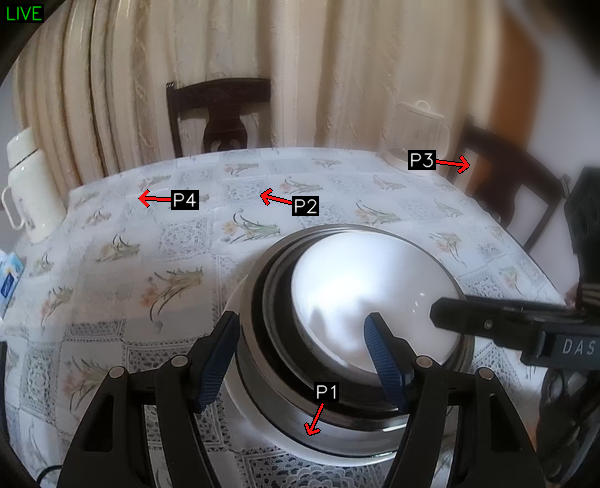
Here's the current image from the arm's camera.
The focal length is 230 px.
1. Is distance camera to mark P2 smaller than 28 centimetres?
No.
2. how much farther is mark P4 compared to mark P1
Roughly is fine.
27 centimetres.
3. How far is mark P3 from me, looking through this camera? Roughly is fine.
94 centimetres.
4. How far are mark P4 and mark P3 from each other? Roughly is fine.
140 centimetres.
